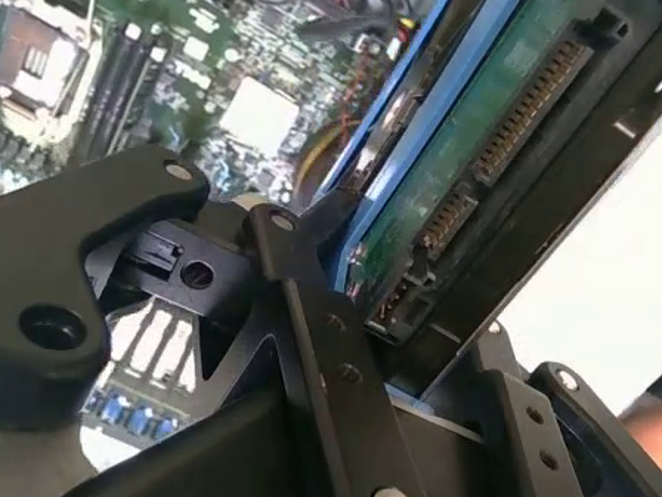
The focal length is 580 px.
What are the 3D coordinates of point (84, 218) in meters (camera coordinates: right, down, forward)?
(-0.034, -0.004, 0.083)

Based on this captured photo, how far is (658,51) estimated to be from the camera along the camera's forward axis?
83 mm

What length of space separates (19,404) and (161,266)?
1.63 inches

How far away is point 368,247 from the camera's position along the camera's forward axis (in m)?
0.121

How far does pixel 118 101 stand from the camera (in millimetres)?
440

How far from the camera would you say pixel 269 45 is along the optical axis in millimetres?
417

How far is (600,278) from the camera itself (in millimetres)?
514

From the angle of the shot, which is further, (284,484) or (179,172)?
(179,172)

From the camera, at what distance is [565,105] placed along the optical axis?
90 millimetres

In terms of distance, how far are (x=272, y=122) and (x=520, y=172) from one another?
36.1 centimetres

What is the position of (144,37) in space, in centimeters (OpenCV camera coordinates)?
(-13.1, -14.8, 41.9)

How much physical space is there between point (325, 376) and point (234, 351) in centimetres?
2.5

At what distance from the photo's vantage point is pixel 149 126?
449 millimetres

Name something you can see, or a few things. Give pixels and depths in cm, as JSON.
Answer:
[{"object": "disk", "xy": [510, 122], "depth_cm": 9.5}]

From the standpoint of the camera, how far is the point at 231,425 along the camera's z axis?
0.236 ft

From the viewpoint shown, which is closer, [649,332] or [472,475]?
[472,475]

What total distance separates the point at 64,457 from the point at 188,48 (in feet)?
1.310

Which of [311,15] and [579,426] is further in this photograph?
[311,15]
